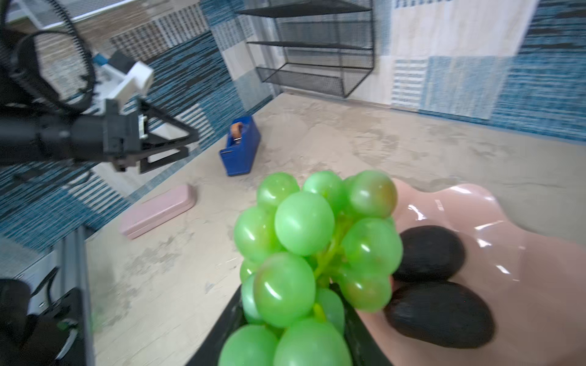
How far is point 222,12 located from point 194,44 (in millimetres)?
126

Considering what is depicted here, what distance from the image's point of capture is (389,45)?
1.527 ft

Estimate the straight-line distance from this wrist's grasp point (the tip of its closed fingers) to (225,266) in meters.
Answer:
0.291

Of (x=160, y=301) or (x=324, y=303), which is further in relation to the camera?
(x=160, y=301)

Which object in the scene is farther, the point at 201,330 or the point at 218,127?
the point at 218,127

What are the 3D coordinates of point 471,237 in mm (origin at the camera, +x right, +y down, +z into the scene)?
(219, 64, 248)

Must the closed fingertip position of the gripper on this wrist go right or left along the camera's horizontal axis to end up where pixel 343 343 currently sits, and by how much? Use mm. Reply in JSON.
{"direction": "right", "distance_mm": 16}

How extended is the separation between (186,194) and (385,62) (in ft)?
1.797

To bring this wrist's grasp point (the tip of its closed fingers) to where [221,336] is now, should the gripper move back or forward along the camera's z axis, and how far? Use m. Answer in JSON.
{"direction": "back", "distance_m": 0.030}

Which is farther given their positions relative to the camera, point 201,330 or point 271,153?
point 271,153

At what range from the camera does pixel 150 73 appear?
0.965 ft

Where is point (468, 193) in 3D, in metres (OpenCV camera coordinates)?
(0.217, 0.015, 0.250)

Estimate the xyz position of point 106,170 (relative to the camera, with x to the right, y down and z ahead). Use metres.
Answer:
(-0.488, -0.026, 0.548)

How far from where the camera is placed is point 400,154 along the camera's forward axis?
40.6 centimetres

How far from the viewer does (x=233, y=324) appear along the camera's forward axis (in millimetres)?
69

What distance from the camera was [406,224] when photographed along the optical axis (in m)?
0.287

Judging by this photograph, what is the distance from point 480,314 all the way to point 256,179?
40.1 cm

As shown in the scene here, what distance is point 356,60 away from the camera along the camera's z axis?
51.9cm

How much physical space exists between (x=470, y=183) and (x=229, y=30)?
2.363ft

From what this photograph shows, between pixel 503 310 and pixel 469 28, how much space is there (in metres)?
0.416

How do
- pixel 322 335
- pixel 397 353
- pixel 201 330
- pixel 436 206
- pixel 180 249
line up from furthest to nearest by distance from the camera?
1. pixel 180 249
2. pixel 201 330
3. pixel 436 206
4. pixel 397 353
5. pixel 322 335

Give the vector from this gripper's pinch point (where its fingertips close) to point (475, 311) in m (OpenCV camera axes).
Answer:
(0.168, 0.059, 0.089)

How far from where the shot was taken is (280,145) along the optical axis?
0.542 meters

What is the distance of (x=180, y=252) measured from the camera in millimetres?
396

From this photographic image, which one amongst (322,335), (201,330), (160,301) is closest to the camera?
(322,335)

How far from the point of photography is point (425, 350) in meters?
0.211

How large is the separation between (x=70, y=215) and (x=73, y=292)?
23.5 cm
